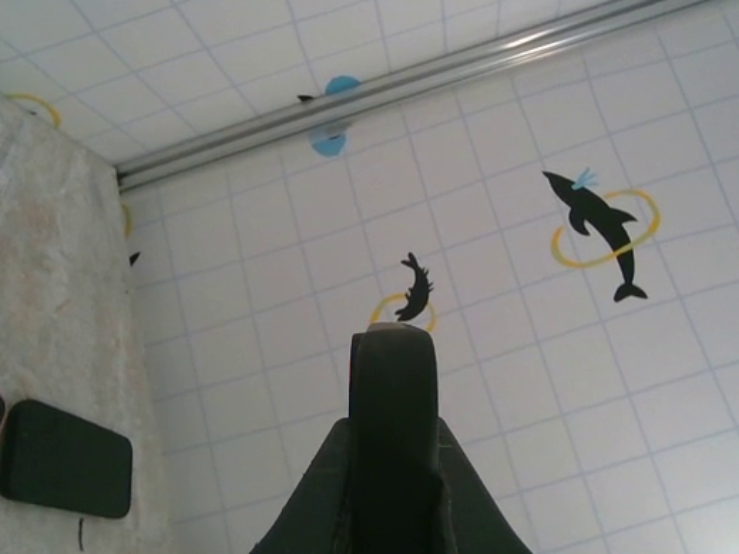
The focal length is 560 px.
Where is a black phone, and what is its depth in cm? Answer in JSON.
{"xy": [64, 462], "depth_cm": 44.9}
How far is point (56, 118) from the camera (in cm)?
61.6
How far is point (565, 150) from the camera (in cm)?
69.8
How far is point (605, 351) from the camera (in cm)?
64.3
